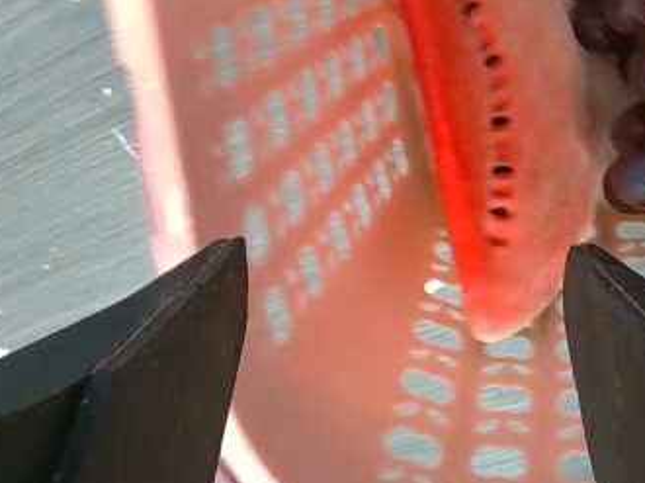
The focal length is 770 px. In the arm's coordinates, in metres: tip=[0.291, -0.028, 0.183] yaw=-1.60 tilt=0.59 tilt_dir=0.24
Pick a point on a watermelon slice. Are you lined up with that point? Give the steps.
Watermelon slice: pixel (495, 55)
Spot straight below the gripper: (452, 147)
Gap right in the image: about 0.009 m
Gap up in the image: about 0.021 m
Image right, in the arm's axes = (cos(yaw), sin(yaw)) = (cos(-1.60), sin(-1.60)) = (-0.029, -1.000)
Image up, in the arm's axes = (-sin(yaw), cos(yaw)) = (1.000, -0.029)
Move = gap right * image right + gap up * image up = 0.009 * (-0.029, -1.000) + 0.021 * (1.000, -0.029) = (0.021, -0.010) m
Goal = tip + move = (0.291, -0.028) + (0.021, -0.010) = (0.312, -0.038) m
Distance to move = sqrt(0.021^2 + (-0.010)^2) = 0.023 m
Lined up (within 0.02 m)? 0.023 >= 0.02, so no
